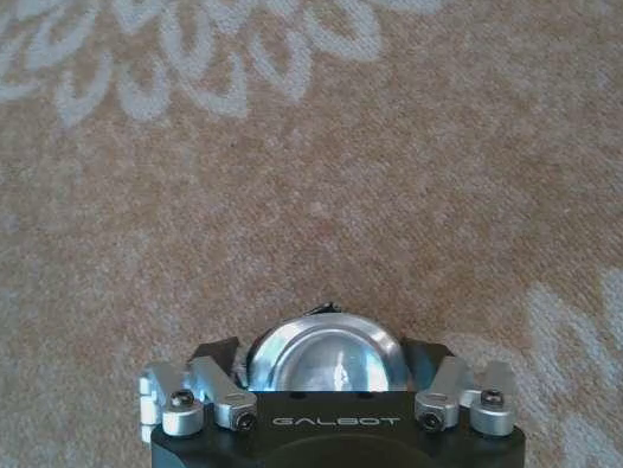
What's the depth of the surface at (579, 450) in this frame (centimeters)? The camera sees the surface at (579, 450) at a depth of 20.9 cm.
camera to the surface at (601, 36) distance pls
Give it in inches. The camera is separated from the surface at (601, 36) by 10.8 in.
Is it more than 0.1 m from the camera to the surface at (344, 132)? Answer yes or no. yes
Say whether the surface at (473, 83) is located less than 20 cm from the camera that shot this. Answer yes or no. no
